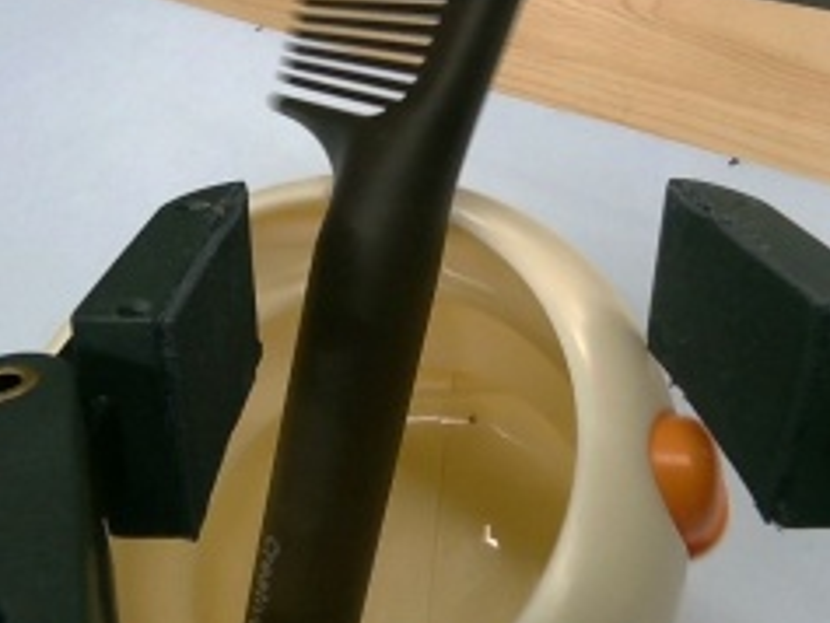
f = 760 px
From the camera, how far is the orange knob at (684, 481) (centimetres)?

About 9.4 centimeters

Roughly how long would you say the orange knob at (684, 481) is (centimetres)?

About 1.8 centimeters

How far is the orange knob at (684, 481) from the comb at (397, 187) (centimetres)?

About 5.1 centimeters

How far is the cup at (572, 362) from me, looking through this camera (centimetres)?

About 10.1 centimeters

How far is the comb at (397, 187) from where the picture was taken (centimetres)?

About 8.8 centimeters

